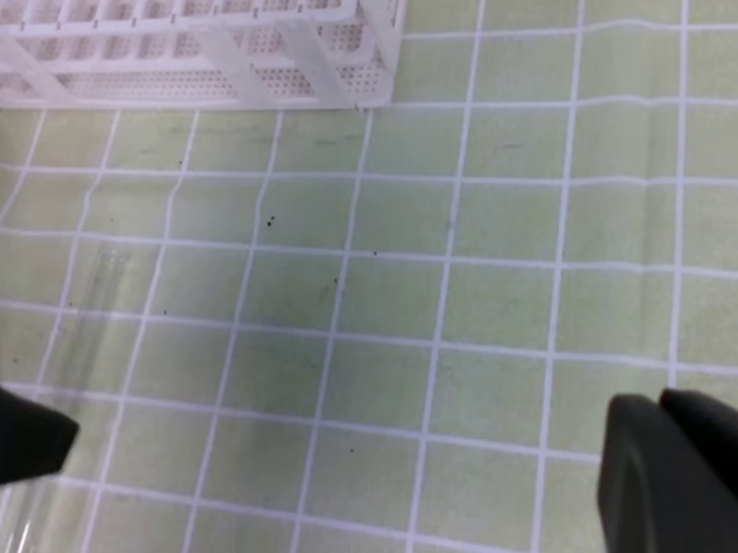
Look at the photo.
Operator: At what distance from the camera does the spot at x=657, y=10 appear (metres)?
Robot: 0.347m.
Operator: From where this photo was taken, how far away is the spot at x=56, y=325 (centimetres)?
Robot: 36.9cm.
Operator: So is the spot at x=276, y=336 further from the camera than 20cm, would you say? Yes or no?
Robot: Yes.
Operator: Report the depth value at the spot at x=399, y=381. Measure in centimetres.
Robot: 31.8cm.
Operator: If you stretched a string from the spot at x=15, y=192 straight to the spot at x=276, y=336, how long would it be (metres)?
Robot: 0.171m.
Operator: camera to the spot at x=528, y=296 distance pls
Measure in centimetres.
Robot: 31.8cm.
